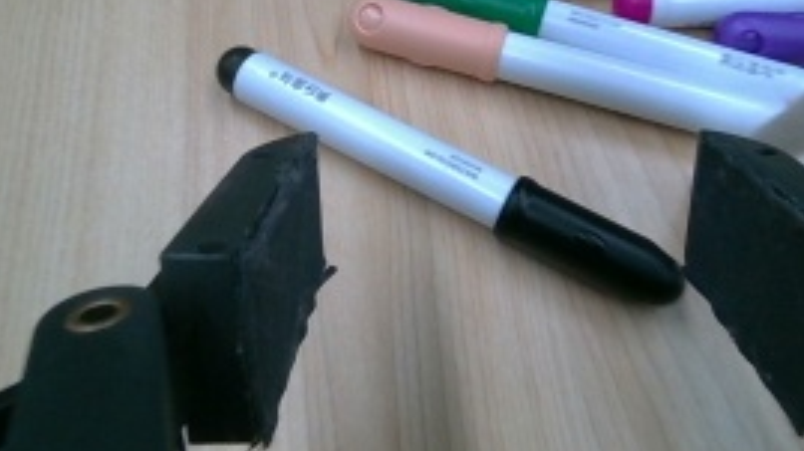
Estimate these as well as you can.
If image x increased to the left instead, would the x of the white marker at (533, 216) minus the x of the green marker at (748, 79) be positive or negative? positive
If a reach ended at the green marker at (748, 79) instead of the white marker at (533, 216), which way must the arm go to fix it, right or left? left
